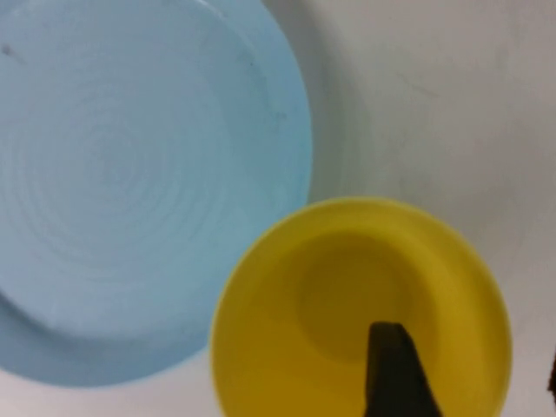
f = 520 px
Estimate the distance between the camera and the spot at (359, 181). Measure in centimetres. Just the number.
22.9
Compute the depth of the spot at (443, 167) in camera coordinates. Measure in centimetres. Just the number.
22.6
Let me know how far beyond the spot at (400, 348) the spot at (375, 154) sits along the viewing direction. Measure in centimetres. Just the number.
13.0
